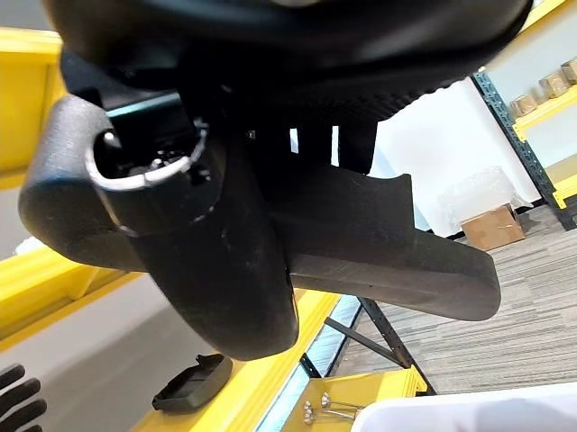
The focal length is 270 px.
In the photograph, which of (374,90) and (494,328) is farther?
(494,328)

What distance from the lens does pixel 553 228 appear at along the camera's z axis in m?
1.527

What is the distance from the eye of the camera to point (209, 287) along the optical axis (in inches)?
2.54

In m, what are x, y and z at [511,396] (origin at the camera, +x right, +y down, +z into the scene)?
(0.291, 0.225, 0.347)

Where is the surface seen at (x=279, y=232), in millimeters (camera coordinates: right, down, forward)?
(-2, 2, 72)

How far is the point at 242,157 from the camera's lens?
0.061m

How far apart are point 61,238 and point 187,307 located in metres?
0.037

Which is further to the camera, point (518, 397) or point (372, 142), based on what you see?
point (518, 397)

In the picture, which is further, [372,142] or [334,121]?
[372,142]

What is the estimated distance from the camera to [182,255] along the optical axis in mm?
59

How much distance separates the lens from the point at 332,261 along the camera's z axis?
0.080 meters

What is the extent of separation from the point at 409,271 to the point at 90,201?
9.1 cm

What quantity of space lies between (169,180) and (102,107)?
2.0cm

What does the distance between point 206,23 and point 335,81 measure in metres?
0.023

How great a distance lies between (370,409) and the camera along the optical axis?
46.4cm

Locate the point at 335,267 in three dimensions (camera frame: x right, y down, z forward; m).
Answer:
(0.015, 0.013, 0.082)

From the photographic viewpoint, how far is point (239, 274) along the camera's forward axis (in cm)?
6.4

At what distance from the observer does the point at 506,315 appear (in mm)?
1203

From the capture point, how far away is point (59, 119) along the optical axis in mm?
65

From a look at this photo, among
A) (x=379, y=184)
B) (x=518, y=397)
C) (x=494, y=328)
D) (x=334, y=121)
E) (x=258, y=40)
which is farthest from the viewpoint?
(x=494, y=328)

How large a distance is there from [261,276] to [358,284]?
41 millimetres

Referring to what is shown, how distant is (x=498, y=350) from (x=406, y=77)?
140.7 centimetres

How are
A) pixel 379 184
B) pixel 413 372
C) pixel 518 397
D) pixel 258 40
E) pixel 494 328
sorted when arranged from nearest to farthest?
pixel 258 40 → pixel 379 184 → pixel 518 397 → pixel 413 372 → pixel 494 328
